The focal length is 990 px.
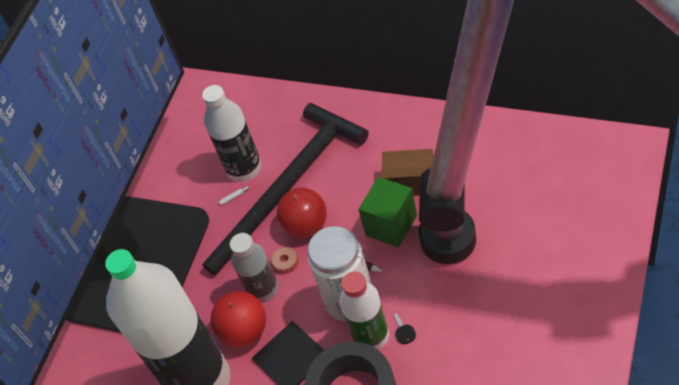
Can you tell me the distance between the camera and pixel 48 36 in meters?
1.180

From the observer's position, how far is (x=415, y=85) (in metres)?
1.828

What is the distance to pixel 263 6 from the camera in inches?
69.83

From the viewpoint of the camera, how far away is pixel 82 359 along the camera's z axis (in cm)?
139.6

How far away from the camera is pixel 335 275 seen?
125.6cm

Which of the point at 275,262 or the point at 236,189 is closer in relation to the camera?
the point at 275,262

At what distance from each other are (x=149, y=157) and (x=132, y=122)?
0.201 m

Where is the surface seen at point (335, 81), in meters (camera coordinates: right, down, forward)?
(-0.007, -0.211, 1.891)

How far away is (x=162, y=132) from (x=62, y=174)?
0.382 metres

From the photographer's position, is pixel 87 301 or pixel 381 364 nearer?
pixel 381 364

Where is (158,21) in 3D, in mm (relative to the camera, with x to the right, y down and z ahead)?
(-260, -246, 1427)

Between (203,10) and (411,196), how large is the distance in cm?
66.3

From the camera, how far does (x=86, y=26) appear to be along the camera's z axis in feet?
4.115

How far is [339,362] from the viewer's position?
4.219ft

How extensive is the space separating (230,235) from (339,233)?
0.770 ft

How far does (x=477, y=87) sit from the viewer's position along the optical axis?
43.12 inches

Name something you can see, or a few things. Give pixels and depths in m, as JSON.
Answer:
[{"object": "plug", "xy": [233, 196], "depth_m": 1.507}, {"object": "tile", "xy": [288, 355], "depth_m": 1.337}]
